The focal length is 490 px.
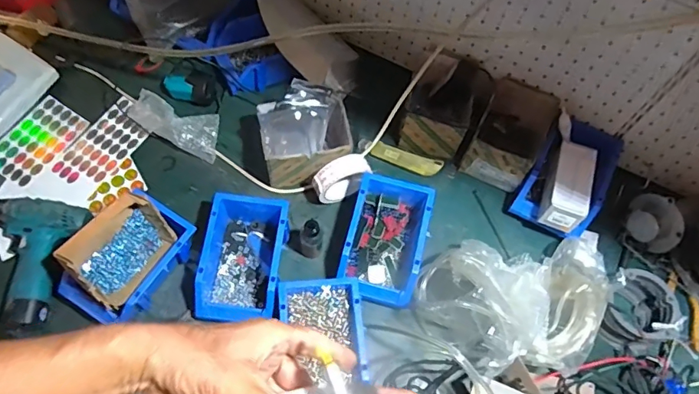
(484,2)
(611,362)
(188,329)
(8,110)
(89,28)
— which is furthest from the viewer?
(89,28)

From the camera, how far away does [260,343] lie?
1.168 feet

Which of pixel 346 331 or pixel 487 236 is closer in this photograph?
pixel 346 331

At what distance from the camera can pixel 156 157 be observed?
2.727ft

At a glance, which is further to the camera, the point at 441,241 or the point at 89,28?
the point at 89,28

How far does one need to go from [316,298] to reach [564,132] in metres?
0.476

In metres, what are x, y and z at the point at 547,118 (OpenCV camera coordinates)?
(0.326, -0.129, 0.830)

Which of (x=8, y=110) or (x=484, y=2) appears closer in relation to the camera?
(x=484, y=2)

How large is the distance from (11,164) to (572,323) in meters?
0.929

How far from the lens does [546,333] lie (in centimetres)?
66.9

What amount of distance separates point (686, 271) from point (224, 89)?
0.836 m

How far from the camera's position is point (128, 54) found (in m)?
0.920

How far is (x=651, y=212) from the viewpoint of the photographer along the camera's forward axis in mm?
790

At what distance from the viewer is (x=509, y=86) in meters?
0.844

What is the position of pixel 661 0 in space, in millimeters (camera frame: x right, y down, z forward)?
(378, -239, 625)

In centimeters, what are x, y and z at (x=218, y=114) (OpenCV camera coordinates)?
(-23.1, -14.4, 85.0)

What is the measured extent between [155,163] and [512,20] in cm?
61.6

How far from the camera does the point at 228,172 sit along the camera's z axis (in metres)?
0.839

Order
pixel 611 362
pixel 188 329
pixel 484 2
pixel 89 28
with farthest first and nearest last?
1. pixel 89 28
2. pixel 484 2
3. pixel 611 362
4. pixel 188 329

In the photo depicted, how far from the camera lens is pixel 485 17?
0.766 metres

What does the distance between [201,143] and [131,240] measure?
0.214 m

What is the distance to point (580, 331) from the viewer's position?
0.671 m

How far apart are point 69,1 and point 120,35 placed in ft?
0.378
